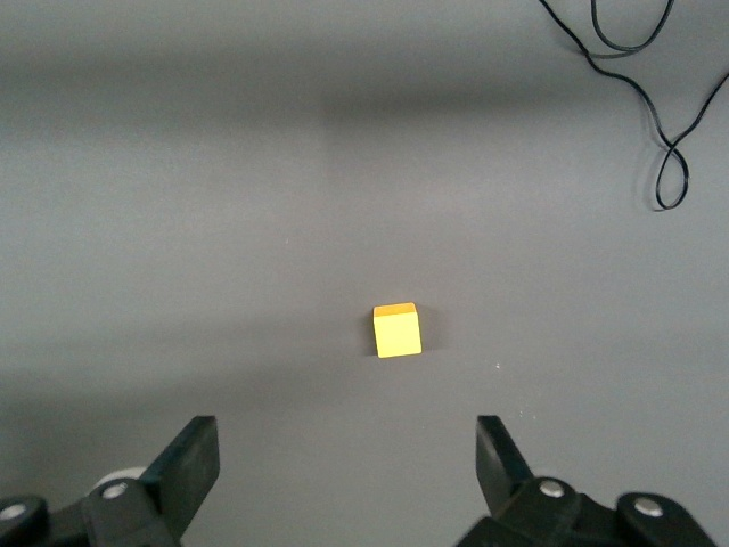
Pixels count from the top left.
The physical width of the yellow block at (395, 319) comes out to 51 millimetres.
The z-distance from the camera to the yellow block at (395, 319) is 502 millimetres.
